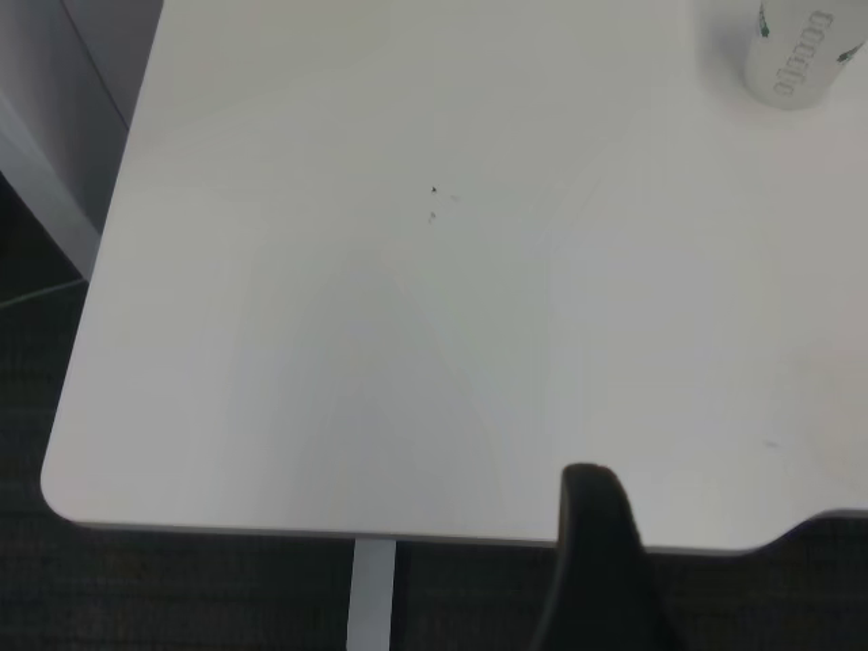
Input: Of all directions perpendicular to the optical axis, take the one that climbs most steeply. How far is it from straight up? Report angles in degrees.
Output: 63 degrees
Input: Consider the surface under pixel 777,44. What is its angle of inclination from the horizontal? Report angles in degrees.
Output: 90 degrees
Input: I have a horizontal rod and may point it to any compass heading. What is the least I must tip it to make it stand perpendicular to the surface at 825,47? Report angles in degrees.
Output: 2 degrees
